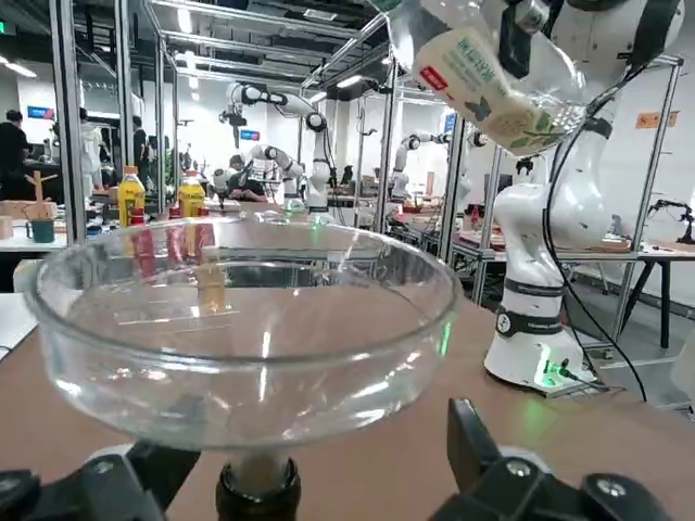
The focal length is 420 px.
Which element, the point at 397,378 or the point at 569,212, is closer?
the point at 397,378

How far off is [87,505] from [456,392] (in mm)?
784

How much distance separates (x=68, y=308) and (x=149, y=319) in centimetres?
3.4

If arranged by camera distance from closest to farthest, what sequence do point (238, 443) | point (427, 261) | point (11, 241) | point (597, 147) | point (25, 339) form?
point (238, 443), point (427, 261), point (597, 147), point (25, 339), point (11, 241)

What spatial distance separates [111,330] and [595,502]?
0.483 feet

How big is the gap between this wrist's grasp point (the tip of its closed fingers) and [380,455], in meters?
0.505

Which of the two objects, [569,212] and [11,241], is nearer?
[569,212]

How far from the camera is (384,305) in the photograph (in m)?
0.185

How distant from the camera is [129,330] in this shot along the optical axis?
0.494 feet

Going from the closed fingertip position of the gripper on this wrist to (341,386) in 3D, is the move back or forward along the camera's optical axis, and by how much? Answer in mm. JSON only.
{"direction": "back", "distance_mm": 52}

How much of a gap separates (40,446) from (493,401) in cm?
71.9

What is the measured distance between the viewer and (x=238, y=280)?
0.657 feet

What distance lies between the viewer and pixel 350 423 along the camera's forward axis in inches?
4.23

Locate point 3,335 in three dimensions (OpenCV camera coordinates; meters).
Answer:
(-0.740, 0.149, 0.895)

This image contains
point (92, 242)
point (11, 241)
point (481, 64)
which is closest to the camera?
point (92, 242)

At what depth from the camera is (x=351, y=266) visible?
0.203 m

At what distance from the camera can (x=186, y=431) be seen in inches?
3.81

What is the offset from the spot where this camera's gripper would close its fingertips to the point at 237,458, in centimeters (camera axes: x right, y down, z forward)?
(-3.2, 1.8, -0.5)

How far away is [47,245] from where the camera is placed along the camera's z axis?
1.756m

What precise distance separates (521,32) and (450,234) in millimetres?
1545

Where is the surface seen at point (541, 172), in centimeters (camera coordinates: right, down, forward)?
(36.9, -18.2, 80.7)

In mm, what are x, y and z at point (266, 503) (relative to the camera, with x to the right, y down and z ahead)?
(-29, 82, 146)

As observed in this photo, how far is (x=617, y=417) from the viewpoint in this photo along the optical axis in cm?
74.8

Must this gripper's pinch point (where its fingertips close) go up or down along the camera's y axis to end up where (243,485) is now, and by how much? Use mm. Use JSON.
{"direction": "down", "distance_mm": 26}

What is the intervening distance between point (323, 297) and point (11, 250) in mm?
2039

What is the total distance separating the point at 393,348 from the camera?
109 millimetres

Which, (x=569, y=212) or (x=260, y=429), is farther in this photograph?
(x=569, y=212)
